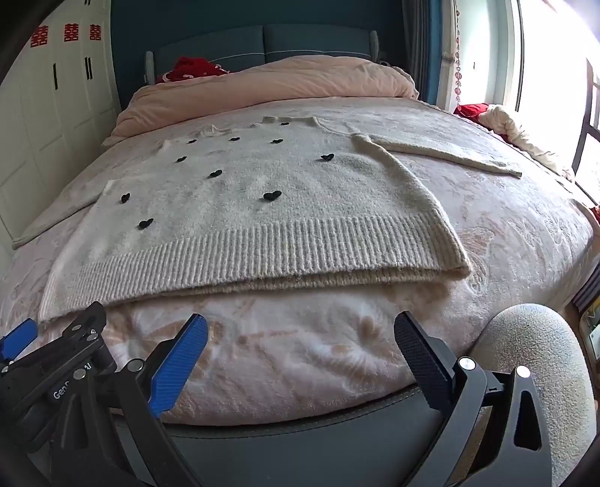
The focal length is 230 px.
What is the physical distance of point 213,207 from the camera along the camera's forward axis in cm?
23.3

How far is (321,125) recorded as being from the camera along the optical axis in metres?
0.47

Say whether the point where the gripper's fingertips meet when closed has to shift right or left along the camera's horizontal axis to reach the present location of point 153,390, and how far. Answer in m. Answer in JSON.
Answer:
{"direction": "left", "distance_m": 0.050}

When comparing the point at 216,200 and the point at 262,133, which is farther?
the point at 262,133

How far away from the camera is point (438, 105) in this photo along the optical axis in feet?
4.50

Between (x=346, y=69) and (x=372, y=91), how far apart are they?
20.7 centimetres

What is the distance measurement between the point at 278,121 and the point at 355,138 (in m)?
0.24

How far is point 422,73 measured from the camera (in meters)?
1.26

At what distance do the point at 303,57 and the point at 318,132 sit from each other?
120.3 centimetres

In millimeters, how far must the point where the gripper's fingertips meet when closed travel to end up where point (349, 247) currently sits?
75

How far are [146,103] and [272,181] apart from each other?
1060 mm

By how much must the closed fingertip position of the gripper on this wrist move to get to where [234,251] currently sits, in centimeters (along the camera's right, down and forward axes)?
(-5.4, -3.6, 5.1)

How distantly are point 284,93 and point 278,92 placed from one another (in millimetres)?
28

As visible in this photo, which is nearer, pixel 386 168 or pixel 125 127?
pixel 386 168

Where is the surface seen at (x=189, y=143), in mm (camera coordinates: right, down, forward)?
(-254, -247, 443)

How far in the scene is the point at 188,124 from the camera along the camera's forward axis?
26.22 inches

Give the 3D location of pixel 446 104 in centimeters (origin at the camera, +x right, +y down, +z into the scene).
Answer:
(118.9, -119.3, 130.4)

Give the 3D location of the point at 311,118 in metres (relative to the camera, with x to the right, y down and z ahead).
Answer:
(0.027, -0.339, 0.516)

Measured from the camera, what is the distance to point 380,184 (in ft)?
0.85

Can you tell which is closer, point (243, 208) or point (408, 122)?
point (243, 208)

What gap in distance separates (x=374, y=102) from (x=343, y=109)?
1.157 feet

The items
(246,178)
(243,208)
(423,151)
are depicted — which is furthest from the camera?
(423,151)

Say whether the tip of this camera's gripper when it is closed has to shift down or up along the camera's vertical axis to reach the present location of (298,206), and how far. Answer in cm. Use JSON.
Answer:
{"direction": "up", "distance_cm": 8.0}

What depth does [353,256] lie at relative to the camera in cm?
17.4

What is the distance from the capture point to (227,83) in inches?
31.66

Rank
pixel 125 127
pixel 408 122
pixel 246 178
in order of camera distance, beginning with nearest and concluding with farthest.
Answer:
pixel 246 178
pixel 408 122
pixel 125 127

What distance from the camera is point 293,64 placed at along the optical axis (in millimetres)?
1026
